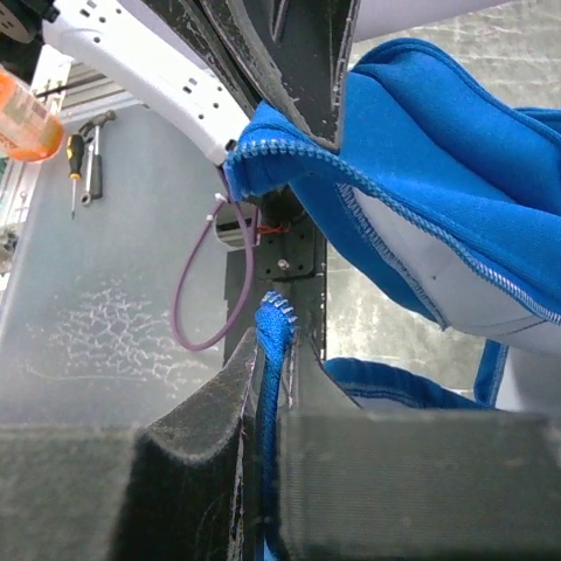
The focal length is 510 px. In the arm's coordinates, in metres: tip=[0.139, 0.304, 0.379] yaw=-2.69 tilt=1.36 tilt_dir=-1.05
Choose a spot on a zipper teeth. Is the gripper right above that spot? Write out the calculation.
Zipper teeth: at (274, 146)
Going straight down, the gripper lands at: (431, 477)
Offset right in the image ≈ 0.013 m (measured parallel to the ground, though from here the point appears left of the landing spot)
Offset up in the image ≈ 0.036 m
Image right, in the arm's axes = (cos(yaw), sin(yaw)) = (cos(-2.69), sin(-2.69)) = (-0.900, -0.436)
Image up, in the arm's axes = (-sin(yaw), cos(yaw)) = (0.436, -0.900)
Move = offset right * image right + offset up * image up = 0.013 * (-0.900, -0.436) + 0.036 * (0.436, -0.900) = (0.004, -0.038) m
Goal = tip + move = (0.139, 0.304) + (0.004, -0.038) = (0.143, 0.266) m
Distance to move = sqrt(0.004^2 + (-0.038)^2) = 0.038 m
Lined up (within 0.02 m)? 0.038 >= 0.02, so no
